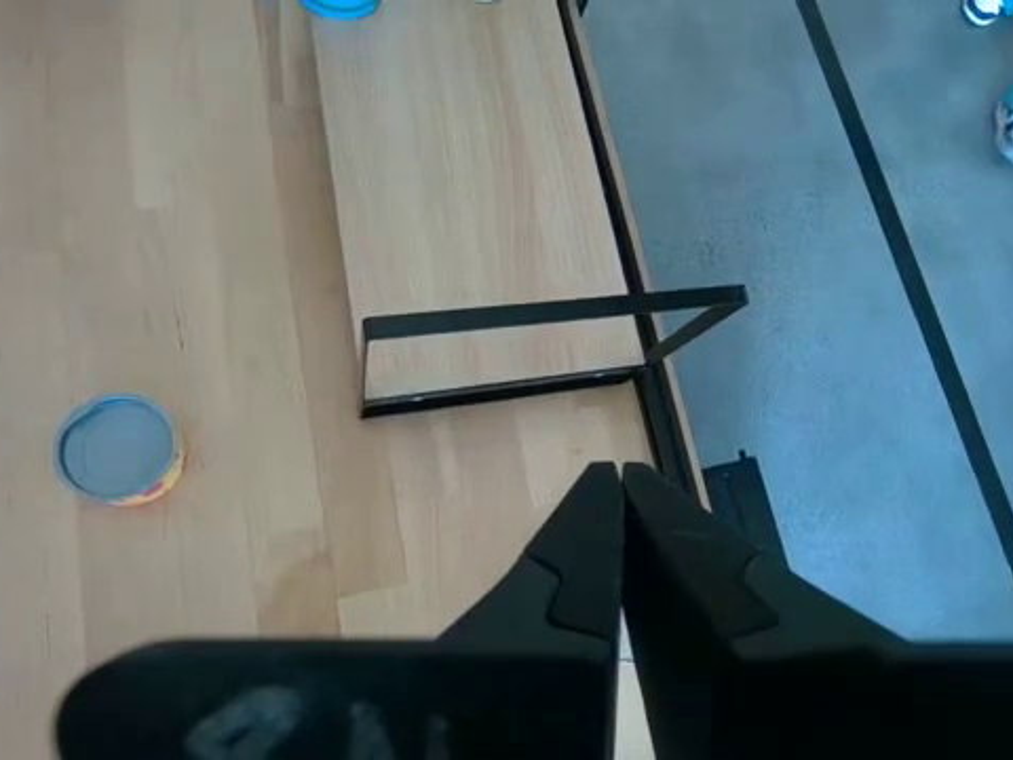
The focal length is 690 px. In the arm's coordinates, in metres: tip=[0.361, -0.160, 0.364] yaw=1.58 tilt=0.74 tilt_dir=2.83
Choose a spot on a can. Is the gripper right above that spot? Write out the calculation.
Can: pixel (117, 444)
Spot straight below the gripper: (404, 581)
Offset right in the picture: about -0.175 m
Offset up in the picture: about 0.074 m
Picture right, in the arm's axes = (cos(yaw), sin(yaw)) = (cos(1.58), sin(1.58)) = (-0.009, 1.000)
Picture up, in the arm's axes = (-sin(yaw), cos(yaw)) = (-1.000, -0.009)
Move = offset right * picture right + offset up * picture up = -0.175 * (-0.009, 1.000) + 0.074 * (-1.000, -0.009) = (-0.072, -0.176) m
Goal = tip + move = (0.361, -0.160) + (-0.072, -0.176) = (0.289, -0.336) m
Distance to move = sqrt((-0.072)^2 + (-0.176)^2) = 0.190 m
Lined up (within 0.02 m)? 0.190 >= 0.02, so no
